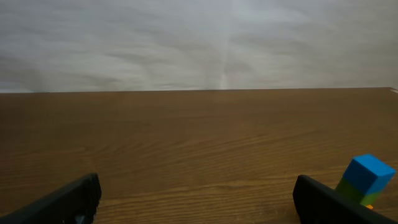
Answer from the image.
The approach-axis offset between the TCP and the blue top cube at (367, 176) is 10.3 cm.
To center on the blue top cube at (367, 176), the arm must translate right.
